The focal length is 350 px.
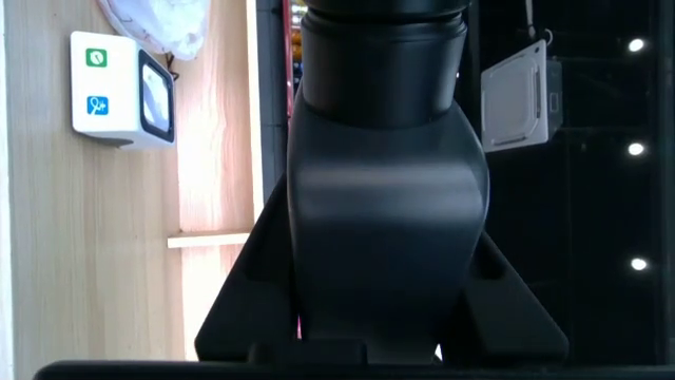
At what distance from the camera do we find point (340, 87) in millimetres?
64

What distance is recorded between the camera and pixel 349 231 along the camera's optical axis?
0.065 meters

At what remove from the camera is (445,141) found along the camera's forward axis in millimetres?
65

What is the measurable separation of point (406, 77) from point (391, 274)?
39mm

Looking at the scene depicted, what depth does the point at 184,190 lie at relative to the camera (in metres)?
0.733

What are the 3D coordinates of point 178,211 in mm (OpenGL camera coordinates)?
(-324, -44, -709)

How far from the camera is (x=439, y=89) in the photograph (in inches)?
2.56

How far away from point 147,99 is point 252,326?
1.200 ft

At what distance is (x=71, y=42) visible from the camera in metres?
0.319

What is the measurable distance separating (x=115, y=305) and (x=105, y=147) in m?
0.182

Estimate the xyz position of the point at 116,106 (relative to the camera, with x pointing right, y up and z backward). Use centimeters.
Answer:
(-20.9, 8.0, -32.7)

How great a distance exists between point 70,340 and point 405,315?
351 mm

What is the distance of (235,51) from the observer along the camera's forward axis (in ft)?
2.527

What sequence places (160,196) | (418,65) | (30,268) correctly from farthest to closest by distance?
(160,196) > (30,268) > (418,65)

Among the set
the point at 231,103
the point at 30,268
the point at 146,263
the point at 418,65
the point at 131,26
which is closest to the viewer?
the point at 418,65

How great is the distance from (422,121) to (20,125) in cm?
31.9

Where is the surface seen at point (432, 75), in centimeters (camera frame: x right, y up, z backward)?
(1.7, 2.1, -6.3)

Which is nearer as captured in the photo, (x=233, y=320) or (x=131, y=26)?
(x=233, y=320)

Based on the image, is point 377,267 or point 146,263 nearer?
point 377,267

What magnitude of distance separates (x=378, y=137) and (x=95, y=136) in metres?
0.380

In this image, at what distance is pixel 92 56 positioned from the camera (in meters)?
0.324

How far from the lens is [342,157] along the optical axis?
0.063 meters
